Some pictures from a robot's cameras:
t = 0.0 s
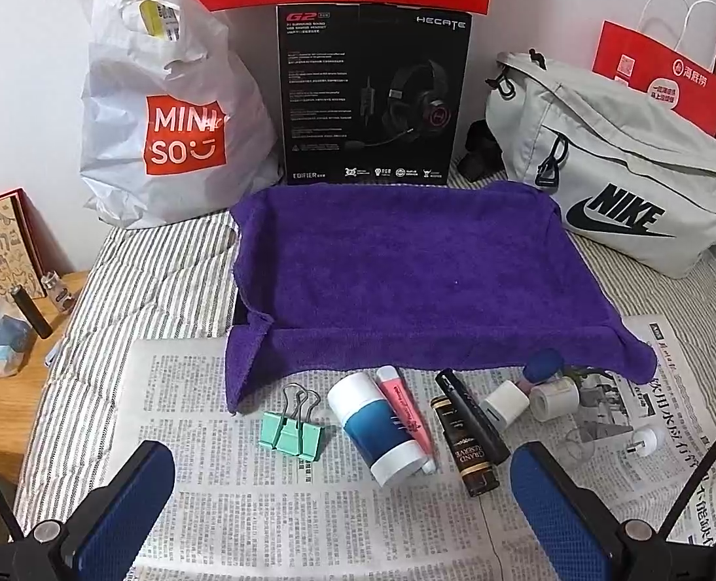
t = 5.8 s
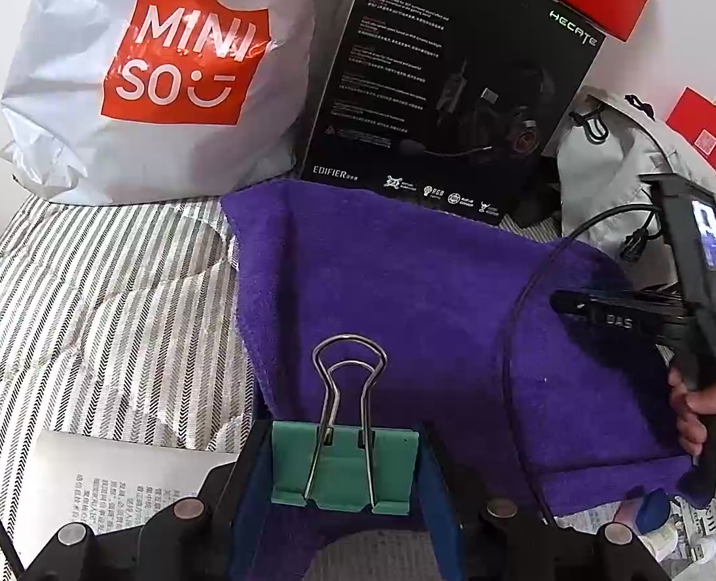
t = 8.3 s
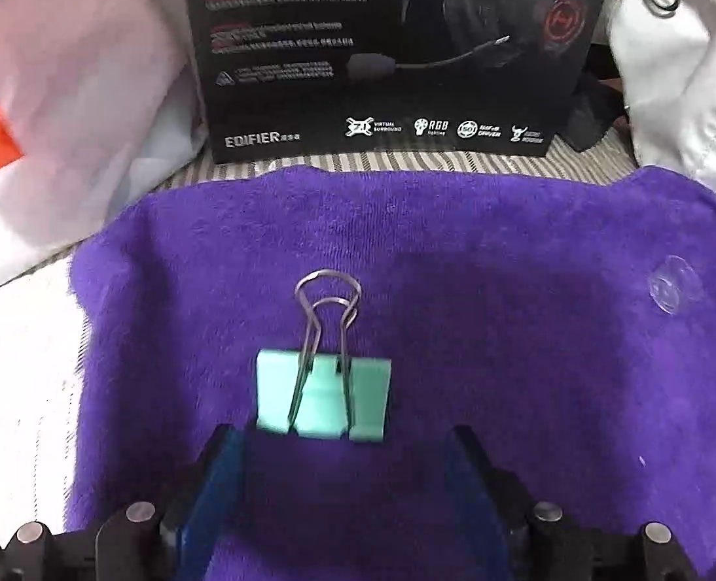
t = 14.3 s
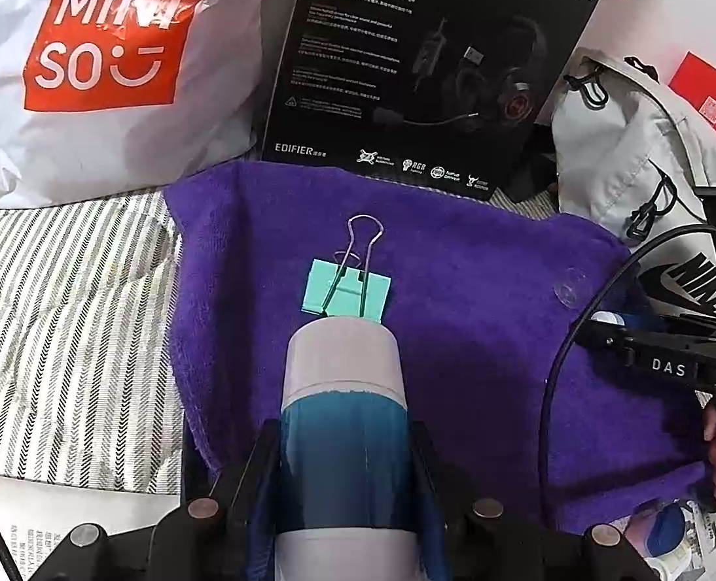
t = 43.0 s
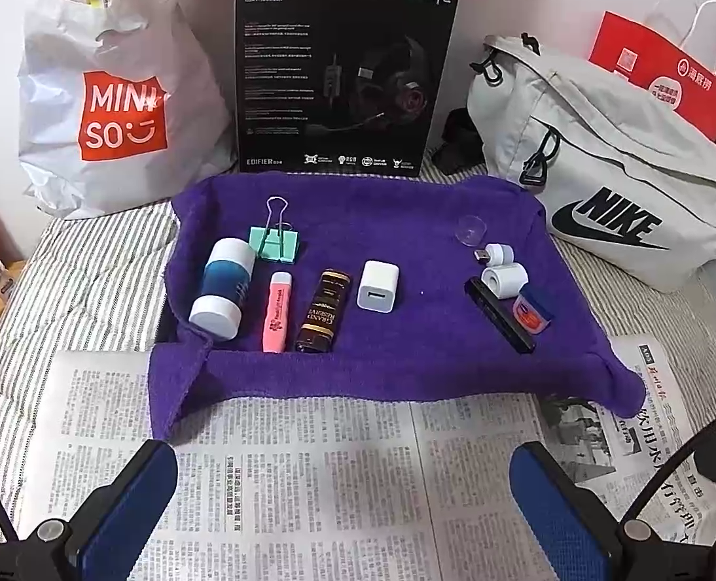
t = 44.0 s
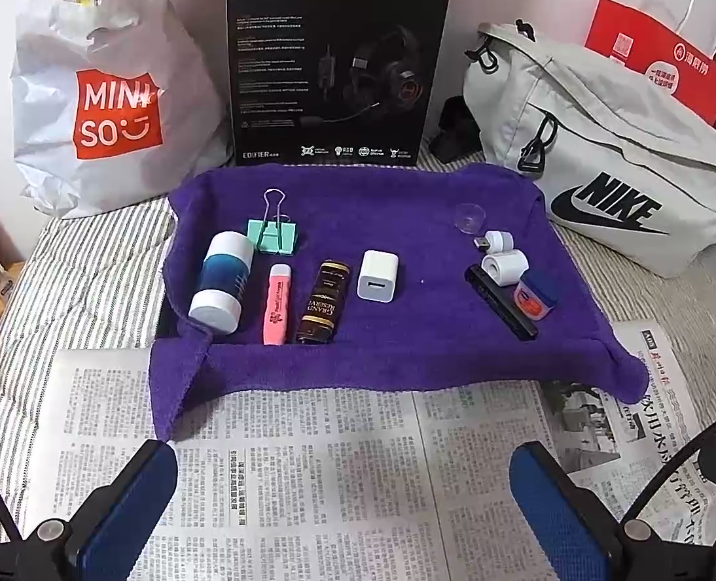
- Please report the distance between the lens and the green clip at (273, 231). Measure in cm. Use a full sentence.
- Seen from the camera, the green clip at (273, 231) lies at a depth of 32.8 centimetres.
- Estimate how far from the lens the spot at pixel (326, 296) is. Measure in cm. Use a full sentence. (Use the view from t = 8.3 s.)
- Seen from the camera, the spot at pixel (326, 296) lies at a depth of 15.4 centimetres.
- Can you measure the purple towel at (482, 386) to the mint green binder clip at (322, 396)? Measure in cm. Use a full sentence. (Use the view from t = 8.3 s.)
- The actual distance between the purple towel at (482, 386) and the mint green binder clip at (322, 396) is close to 5.9 centimetres.
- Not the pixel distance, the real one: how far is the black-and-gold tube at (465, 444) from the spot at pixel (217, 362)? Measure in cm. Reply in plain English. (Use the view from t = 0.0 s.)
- Straight-line distance, the black-and-gold tube at (465, 444) to the spot at pixel (217, 362): 20.0 centimetres.
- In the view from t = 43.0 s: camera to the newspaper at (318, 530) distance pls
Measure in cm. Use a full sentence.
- From the lens, the newspaper at (318, 530) is about 19.9 centimetres away.
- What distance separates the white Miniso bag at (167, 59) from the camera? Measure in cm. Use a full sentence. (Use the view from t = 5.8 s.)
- The white Miniso bag at (167, 59) has a depth from the camera of 17.7 centimetres.
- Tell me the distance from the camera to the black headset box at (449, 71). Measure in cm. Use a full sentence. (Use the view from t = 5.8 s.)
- The black headset box at (449, 71) lies at roughly 27.7 centimetres from the camera.
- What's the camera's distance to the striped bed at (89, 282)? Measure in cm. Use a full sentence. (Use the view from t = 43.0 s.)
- Looking through the camera, the striped bed at (89, 282) is about 30.5 centimetres away.
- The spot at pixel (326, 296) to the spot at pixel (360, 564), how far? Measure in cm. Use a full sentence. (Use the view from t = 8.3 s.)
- The spot at pixel (326, 296) and the spot at pixel (360, 564) sit about 9.7 centimetres from each other.
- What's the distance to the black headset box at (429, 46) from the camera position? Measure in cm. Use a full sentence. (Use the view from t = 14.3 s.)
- Judging by eye, the black headset box at (429, 46) is 23.9 centimetres from the camera.
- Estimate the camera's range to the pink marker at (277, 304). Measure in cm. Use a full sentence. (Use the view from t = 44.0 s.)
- The estimated depth of the pink marker at (277, 304) from the camera is 28.3 centimetres.
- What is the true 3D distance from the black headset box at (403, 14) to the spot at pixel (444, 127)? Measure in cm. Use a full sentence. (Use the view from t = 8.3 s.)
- As the crow flies, the black headset box at (403, 14) to the spot at pixel (444, 127) is 7.4 centimetres.
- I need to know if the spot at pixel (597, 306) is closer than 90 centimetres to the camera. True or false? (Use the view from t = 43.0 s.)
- true
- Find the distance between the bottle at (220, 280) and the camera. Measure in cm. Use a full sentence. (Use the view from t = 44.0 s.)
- The distance from the camera to the bottle at (220, 280) is 26.5 centimetres.
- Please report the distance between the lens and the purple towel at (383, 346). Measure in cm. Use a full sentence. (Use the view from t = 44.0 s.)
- The purple towel at (383, 346) is at a depth of 24.1 centimetres.
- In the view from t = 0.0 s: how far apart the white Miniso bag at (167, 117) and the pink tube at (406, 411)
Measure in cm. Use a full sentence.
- The estimated distance from the pink tube at (406, 411) to the white Miniso bag at (167, 117) is 34.9 centimetres.
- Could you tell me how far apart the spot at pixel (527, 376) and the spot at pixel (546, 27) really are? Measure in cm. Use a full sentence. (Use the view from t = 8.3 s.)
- The direct distance between the spot at pixel (527, 376) and the spot at pixel (546, 27) works out to 17.5 centimetres.
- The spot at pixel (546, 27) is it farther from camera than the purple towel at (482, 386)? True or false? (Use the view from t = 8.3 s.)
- true
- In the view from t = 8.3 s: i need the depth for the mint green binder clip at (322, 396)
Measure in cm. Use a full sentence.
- Along the camera's viewing axis, the mint green binder clip at (322, 396) is 12.0 centimetres out.
